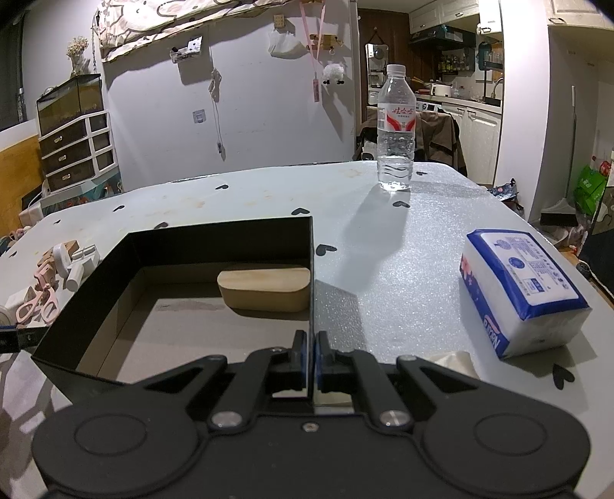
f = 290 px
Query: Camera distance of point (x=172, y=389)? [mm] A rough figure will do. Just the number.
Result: 69
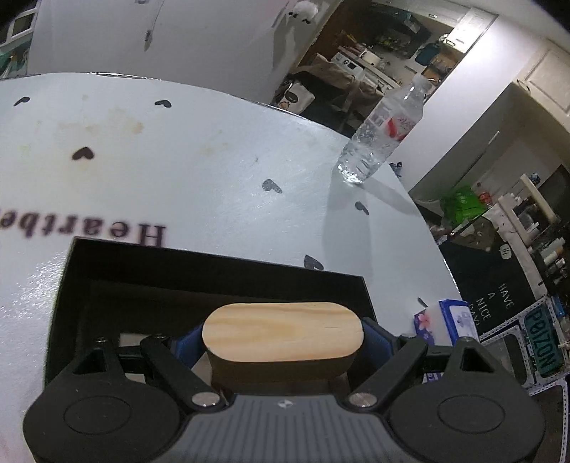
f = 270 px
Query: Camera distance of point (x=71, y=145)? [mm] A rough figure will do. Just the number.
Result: 207
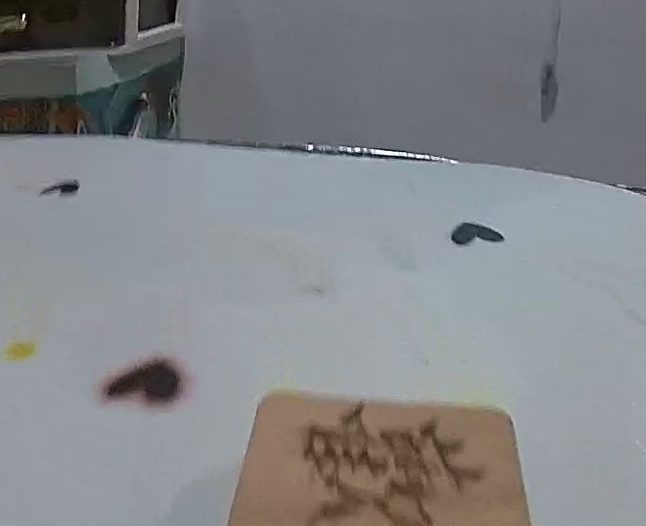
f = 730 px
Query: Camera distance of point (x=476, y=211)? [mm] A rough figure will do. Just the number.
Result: 410
